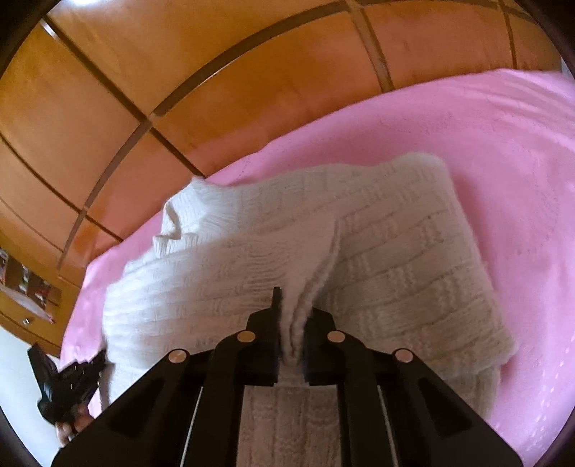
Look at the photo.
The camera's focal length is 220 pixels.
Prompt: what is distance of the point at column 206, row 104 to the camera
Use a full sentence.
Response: The z-distance from the camera to the point at column 206, row 104 is 10.9 inches.

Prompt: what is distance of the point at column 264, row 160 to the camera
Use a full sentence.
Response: The z-distance from the camera to the point at column 264, row 160 is 10.9 inches.

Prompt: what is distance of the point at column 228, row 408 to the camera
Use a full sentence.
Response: The z-distance from the camera to the point at column 228, row 408 is 1.8 inches.

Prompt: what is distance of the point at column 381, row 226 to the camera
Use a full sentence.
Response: The z-distance from the camera to the point at column 381, row 226 is 4.2 inches.

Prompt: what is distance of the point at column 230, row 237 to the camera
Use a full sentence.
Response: The z-distance from the camera to the point at column 230, row 237 is 6.6 inches.

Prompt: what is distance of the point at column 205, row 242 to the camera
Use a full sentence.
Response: The z-distance from the camera to the point at column 205, row 242 is 7.3 inches.

